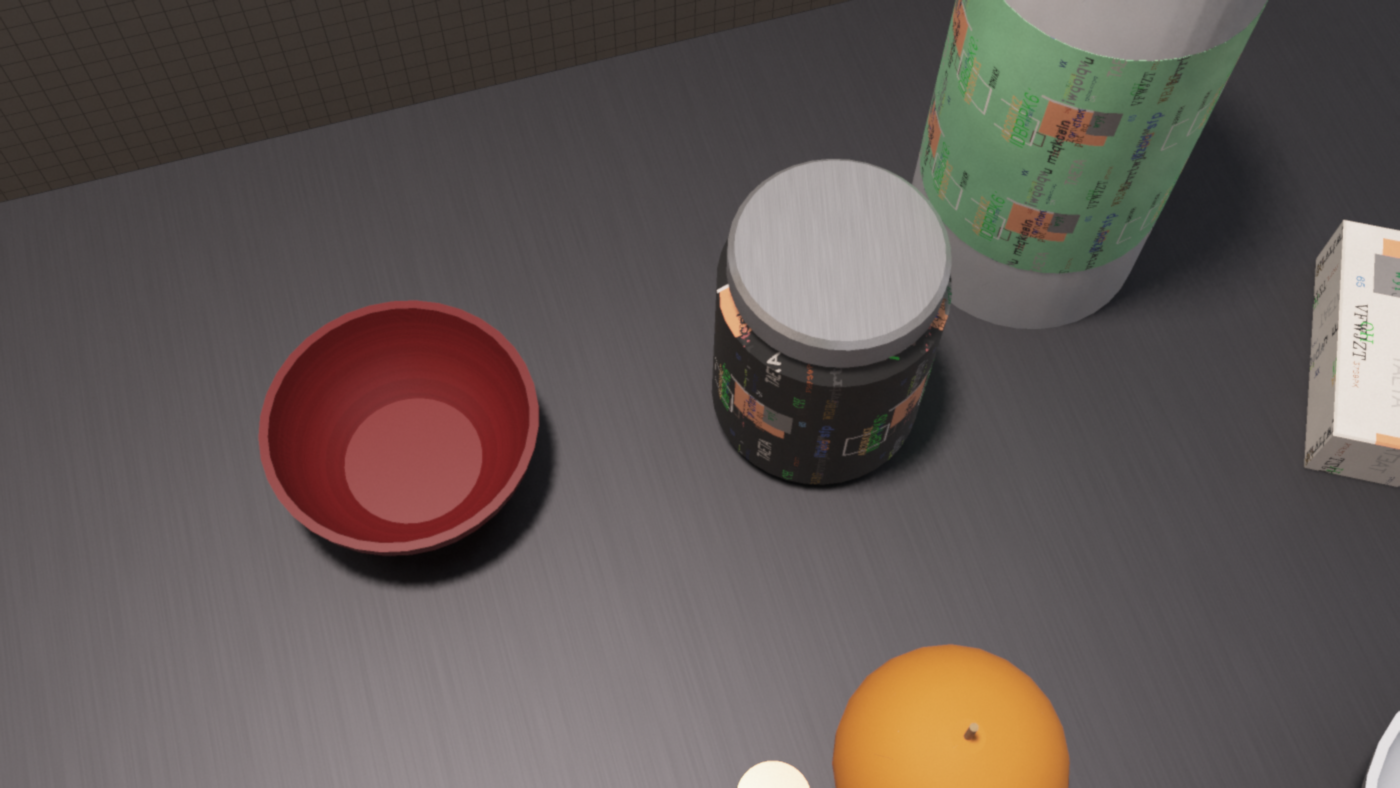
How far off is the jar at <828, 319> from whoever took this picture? About 0.456 meters.
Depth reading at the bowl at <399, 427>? About 0.546 meters.
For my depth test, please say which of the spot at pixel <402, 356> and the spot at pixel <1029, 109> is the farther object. The spot at pixel <402, 356>.
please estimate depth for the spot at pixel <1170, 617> About 0.522 meters.
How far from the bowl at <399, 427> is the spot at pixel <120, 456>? About 0.098 meters.
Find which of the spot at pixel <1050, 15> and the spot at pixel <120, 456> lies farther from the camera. The spot at pixel <120, 456>.
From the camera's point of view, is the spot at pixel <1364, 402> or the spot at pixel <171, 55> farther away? The spot at pixel <171, 55>.
